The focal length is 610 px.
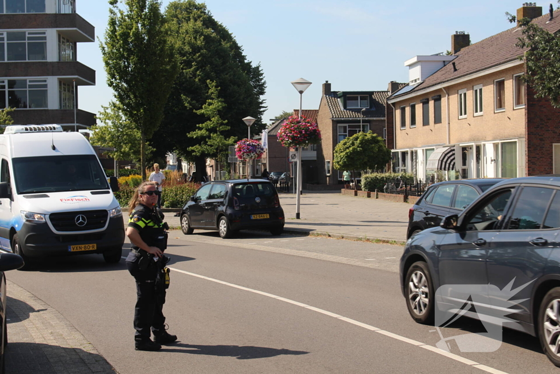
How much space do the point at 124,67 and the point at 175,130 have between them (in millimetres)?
22691

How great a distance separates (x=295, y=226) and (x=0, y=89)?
3223cm

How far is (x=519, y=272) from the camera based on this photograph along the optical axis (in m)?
5.44

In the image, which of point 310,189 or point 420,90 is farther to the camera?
point 310,189

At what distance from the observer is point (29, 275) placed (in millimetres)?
11141

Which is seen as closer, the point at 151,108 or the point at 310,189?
the point at 151,108

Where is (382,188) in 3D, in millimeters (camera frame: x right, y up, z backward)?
(6151, -66, -36844)

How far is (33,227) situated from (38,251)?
0.45 meters

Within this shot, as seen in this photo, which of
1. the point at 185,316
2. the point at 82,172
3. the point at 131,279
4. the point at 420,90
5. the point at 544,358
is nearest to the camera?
the point at 544,358

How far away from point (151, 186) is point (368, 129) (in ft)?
179

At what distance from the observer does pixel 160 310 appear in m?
6.19

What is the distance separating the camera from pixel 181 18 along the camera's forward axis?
2109 inches

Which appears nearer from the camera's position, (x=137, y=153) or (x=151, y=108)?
(x=151, y=108)

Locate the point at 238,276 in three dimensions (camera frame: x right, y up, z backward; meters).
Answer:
(-0.72, -1.55, -10.66)

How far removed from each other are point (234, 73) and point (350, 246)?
1393 inches

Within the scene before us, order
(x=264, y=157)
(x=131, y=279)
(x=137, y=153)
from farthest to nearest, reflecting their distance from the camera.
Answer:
(x=264, y=157), (x=137, y=153), (x=131, y=279)

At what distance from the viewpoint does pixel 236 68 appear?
49.2 metres

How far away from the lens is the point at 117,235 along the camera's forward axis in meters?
11.9

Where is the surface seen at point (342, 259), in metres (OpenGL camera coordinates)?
(1.30, -1.51, -12.84)

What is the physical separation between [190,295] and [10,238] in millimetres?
5112

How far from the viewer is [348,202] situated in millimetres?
33281

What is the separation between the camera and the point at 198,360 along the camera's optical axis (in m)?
5.76

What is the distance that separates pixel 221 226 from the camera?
17.6 meters
